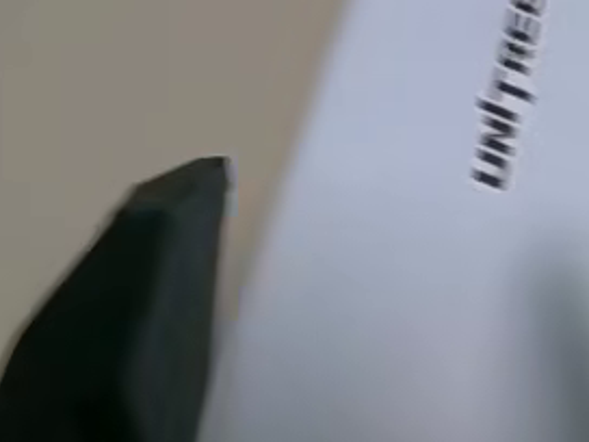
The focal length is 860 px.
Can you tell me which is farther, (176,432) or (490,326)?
(490,326)

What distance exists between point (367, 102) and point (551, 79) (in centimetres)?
4.7

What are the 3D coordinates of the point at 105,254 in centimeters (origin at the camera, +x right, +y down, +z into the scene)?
(-2.1, 0.4, 10.0)

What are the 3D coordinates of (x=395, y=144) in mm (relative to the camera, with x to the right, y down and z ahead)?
(25, -19, 206)

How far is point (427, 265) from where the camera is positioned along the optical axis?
0.629 feet

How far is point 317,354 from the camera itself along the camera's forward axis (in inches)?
7.26

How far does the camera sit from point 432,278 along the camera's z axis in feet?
0.62

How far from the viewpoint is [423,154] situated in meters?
0.20

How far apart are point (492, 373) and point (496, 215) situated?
3.8 centimetres

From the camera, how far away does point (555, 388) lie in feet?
0.58

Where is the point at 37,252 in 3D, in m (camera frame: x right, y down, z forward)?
(-0.060, 0.007, 0.210)

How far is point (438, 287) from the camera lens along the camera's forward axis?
0.19 meters

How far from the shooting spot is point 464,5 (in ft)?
0.73

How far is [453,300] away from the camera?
187 millimetres

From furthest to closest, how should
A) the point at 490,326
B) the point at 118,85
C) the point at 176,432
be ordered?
1. the point at 118,85
2. the point at 490,326
3. the point at 176,432

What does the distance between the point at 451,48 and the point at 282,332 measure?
0.09m

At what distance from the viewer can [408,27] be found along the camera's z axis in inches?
8.70

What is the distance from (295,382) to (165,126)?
0.253ft

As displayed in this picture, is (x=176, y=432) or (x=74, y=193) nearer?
(x=176, y=432)

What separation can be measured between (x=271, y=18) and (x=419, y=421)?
0.380 ft

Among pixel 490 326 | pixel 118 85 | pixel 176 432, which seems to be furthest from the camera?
pixel 118 85

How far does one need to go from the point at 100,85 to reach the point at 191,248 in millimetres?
131
